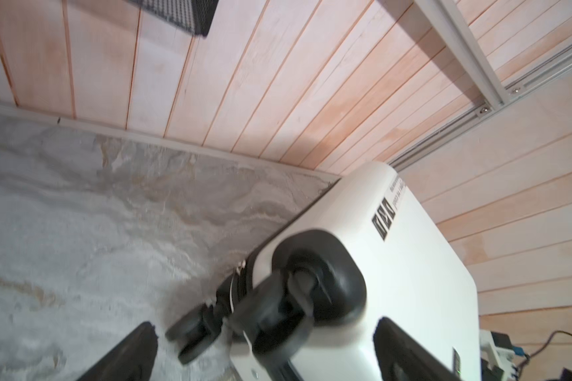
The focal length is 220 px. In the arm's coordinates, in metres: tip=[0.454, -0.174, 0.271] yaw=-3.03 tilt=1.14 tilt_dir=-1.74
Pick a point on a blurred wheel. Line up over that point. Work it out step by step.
Blurred wheel: at (277, 330)
Where the gripper would land: (156, 356)
Offset right in the picture: about 0.055 m
Offset up in the picture: about 0.011 m
Picture right, in the arm's axes = (cos(yaw), sin(yaw)) = (cos(-3.03), sin(-3.03)) = (-0.994, -0.111)
Picture up, in the arm's axes = (-sin(yaw), cos(yaw)) = (0.111, -0.994)
Move = offset right * picture right + offset up * picture up = 0.055 * (-0.994, -0.111) + 0.011 * (0.111, -0.994) = (-0.053, -0.017) m
Goal = tip + move = (0.454, -0.174) + (-0.053, -0.017) = (0.401, -0.191) m
Length of the move = sqrt((-0.053)^2 + (-0.017)^2) = 0.056 m
Already lined up (within 0.02 m)? 0.056 >= 0.02, so no
